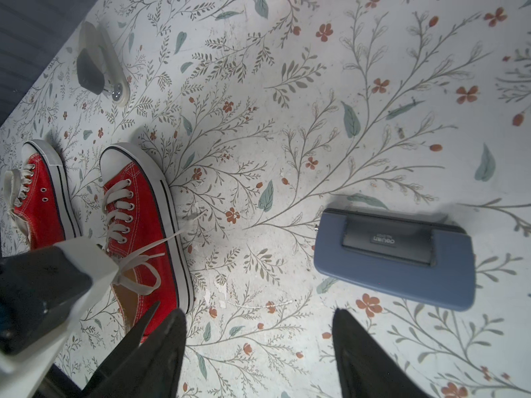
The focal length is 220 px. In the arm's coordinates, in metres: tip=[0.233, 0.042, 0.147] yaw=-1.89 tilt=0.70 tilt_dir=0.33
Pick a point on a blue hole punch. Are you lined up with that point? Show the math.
Blue hole punch: pixel (395, 262)
Going straight down, the gripper lands at: (326, 262)
Offset right in the image: about 0.054 m
Offset up in the image: about 0.014 m
Image right, in the arm's axes = (cos(yaw), sin(yaw)) = (cos(-1.89), sin(-1.89)) = (-0.314, -0.949)
Image up, in the arm's axes = (-sin(yaw), cos(yaw)) = (0.949, -0.314)
Move = offset right * image right + offset up * image up = 0.054 * (-0.314, -0.949) + 0.014 * (0.949, -0.314) = (-0.004, -0.056) m
New position = tip + move = (0.233, 0.042) + (-0.004, -0.056) = (0.229, -0.014) m
Length of the move = sqrt((-0.004)^2 + (-0.056)^2) = 0.056 m
Lined up (within 0.02 m)? 0.056 >= 0.02, so no
